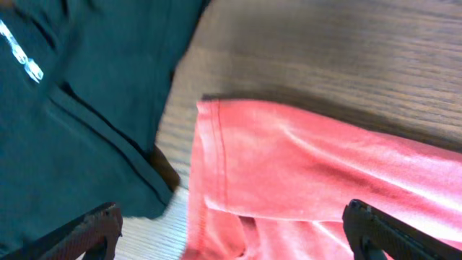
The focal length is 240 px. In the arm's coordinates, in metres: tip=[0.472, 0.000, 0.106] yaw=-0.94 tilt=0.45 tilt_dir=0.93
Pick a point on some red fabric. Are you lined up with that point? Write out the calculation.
Red fabric: pixel (284, 162)
Where the gripper would land: (249, 166)
Gap right in the picture ≈ 0.029 m
Gap up in the picture ≈ 0.005 m
Picture right, in the arm's axes = (cos(yaw), sin(yaw)) = (cos(-0.94), sin(-0.94)) = (0.590, -0.808)
Picture up, in the arm's axes = (-sin(yaw), cos(yaw)) = (0.808, 0.590)
Move = gap right · picture right + gap up · picture up = 0.029 · (0.590, -0.808) + 0.005 · (0.808, 0.590) = (0.021, -0.020) m
Target = tip + move = (0.472, 0.000) + (0.021, -0.020) = (0.493, -0.020) m
Length of the move = √(0.021² + (-0.020)²) = 0.029 m
Lined up (within 0.02 m)? 0.029 ≥ 0.02, so no
